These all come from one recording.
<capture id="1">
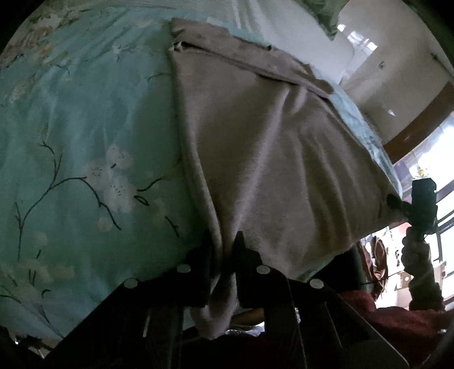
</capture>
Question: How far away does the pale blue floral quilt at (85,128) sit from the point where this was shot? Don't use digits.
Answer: one hundred thirty-three millimetres

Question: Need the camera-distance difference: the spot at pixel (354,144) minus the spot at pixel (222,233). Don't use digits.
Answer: one hundred seventy-six millimetres

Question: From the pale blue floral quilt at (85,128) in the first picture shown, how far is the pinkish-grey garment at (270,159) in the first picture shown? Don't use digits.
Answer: two hundred fifteen millimetres

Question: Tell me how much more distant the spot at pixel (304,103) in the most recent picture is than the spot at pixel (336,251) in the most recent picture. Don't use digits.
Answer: one hundred twenty-eight millimetres

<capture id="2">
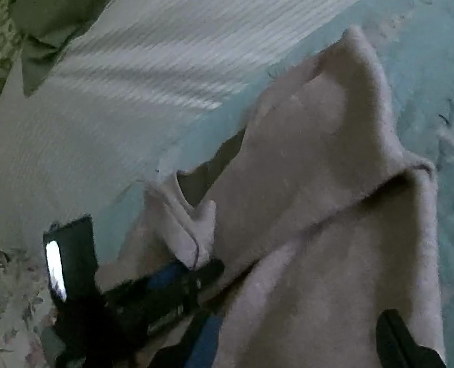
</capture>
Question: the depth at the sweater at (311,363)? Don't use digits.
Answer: one hundred sixty-three millimetres

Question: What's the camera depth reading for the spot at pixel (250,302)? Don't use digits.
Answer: two hundred forty millimetres

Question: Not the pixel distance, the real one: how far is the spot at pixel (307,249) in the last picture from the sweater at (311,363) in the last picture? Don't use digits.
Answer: eighty-seven millimetres

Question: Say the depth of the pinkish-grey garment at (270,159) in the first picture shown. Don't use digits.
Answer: two hundred three millimetres

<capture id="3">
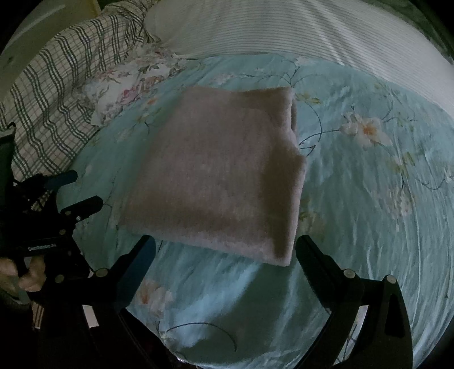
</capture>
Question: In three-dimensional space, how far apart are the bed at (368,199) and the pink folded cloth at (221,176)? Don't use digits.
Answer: one hundred eighty-nine millimetres

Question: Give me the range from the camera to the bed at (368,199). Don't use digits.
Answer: one hundred sixty-three millimetres

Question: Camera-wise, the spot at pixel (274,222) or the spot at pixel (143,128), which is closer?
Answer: the spot at pixel (274,222)

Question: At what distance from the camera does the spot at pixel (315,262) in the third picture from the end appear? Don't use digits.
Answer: one hundred sixty-eight millimetres

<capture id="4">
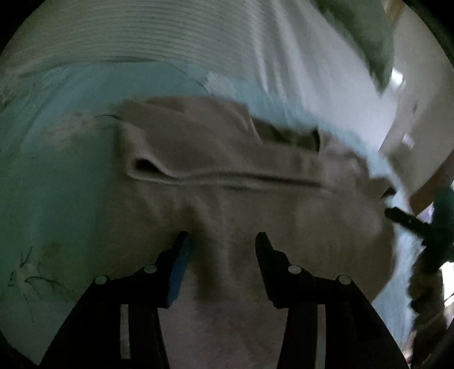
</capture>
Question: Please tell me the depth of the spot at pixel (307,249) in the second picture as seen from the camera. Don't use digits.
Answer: two hundred thirty-two millimetres

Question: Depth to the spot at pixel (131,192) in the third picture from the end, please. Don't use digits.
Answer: six hundred fifty-six millimetres

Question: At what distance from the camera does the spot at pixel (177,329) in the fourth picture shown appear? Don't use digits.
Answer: eighty-nine millimetres

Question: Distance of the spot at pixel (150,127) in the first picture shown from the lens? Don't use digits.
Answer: one hundred sixty-three millimetres

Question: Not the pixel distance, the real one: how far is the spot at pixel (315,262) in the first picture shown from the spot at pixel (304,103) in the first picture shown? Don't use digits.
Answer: three hundred nine millimetres

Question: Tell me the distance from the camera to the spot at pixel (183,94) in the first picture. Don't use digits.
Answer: one hundred ninety-one millimetres

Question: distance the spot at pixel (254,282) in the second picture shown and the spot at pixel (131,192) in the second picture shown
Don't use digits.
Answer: four hundred sixty-three millimetres

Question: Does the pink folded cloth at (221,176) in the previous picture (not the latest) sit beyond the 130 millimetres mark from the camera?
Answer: yes

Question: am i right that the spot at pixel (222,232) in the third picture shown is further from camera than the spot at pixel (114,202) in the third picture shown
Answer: no

